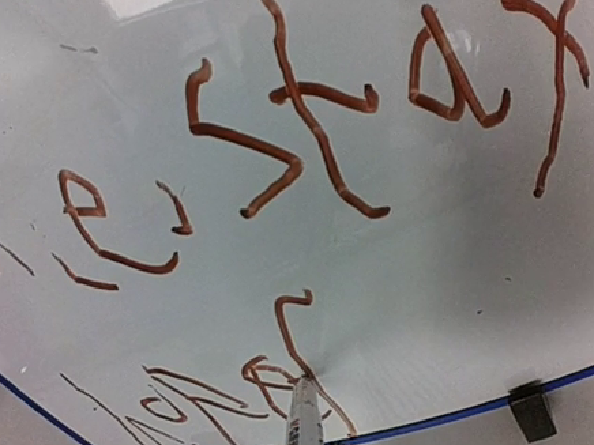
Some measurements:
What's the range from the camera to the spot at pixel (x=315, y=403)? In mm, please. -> 130 mm
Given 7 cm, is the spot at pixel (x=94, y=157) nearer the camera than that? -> No
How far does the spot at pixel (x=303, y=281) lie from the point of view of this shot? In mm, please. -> 134 mm
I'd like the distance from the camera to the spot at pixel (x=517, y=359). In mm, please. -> 149 mm
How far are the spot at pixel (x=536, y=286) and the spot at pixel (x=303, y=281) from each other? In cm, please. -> 7.0 cm
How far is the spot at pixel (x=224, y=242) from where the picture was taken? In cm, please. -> 12.8 cm
